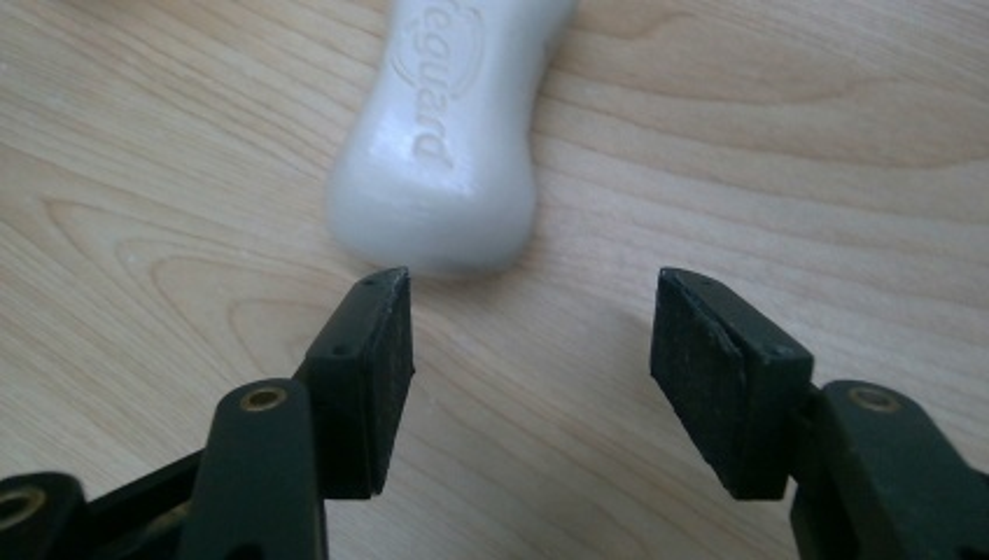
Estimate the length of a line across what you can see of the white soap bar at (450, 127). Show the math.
Actual span ≈ 3.7 cm
Edges: (364, 111), (527, 142)
Apparent span = √((527 - 364)² + (142 - 111)²) = 166 px
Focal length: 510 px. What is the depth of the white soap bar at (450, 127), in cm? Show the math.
Distance = focal length · actual span / apparent span = 510 · 3.7 / 166 = 11.4 cm
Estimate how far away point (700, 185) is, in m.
0.128
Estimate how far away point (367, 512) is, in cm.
12.5
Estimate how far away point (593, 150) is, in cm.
13.4
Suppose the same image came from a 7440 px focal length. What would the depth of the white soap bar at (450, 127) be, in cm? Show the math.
Distance = focal length · actual span / apparent span = 7440 · 3.7 / 166 = 165.8 cm
